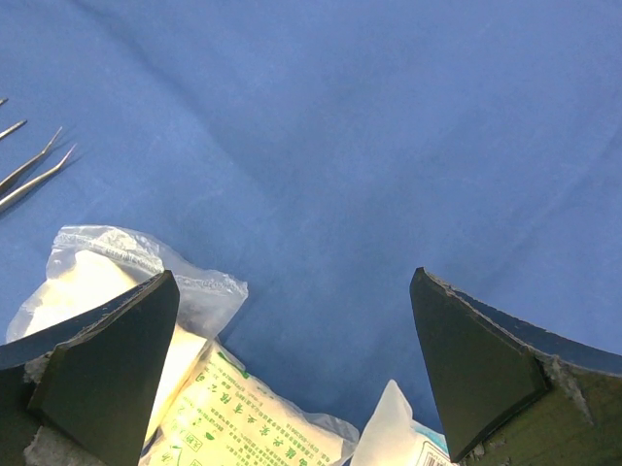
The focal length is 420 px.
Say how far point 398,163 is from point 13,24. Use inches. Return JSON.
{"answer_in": 9}
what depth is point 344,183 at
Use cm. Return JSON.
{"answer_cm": 25}
